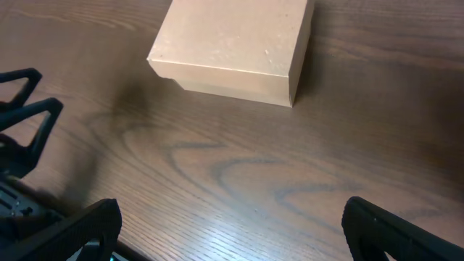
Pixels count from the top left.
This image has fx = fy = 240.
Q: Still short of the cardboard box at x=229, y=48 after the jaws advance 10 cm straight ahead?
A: yep
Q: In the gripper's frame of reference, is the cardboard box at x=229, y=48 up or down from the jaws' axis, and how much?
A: 4.2 cm up
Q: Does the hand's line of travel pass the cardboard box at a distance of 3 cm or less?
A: nope
